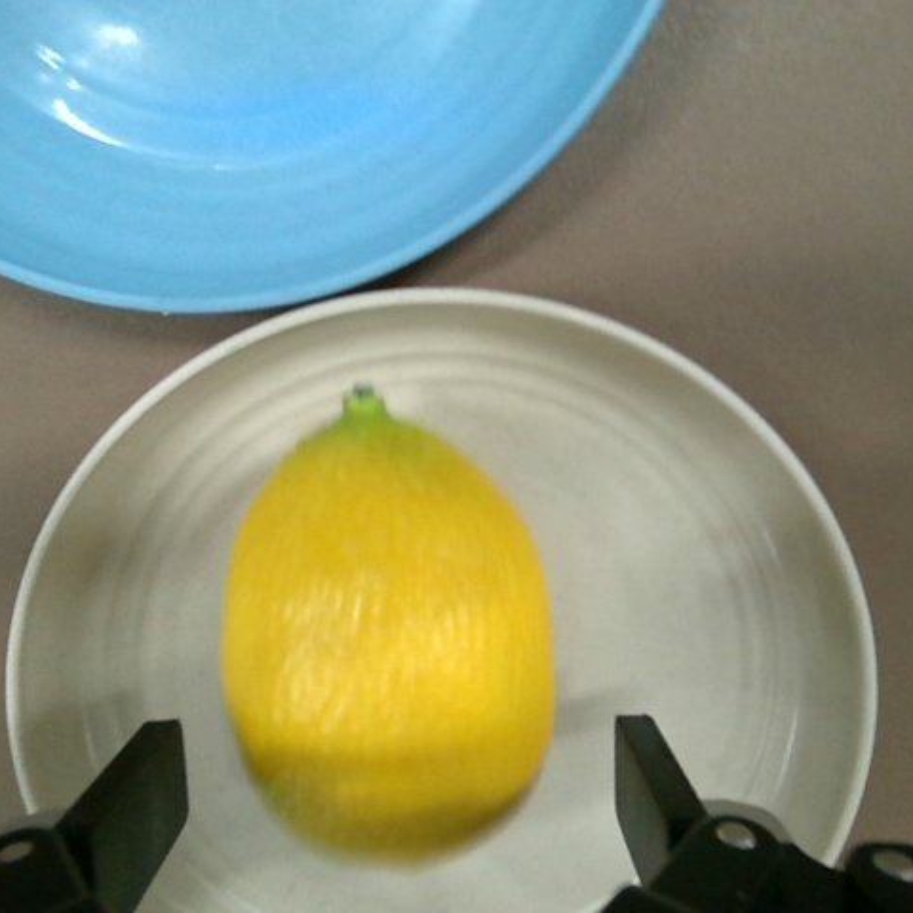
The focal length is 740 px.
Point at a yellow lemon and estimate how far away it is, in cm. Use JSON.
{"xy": [392, 638], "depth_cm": 14.1}
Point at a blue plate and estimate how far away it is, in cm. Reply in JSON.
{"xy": [259, 134], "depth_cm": 14.8}
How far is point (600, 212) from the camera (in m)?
0.159
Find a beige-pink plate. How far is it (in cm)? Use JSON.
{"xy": [695, 573], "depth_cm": 17.0}
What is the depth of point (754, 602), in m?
0.171
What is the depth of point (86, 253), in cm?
14.4
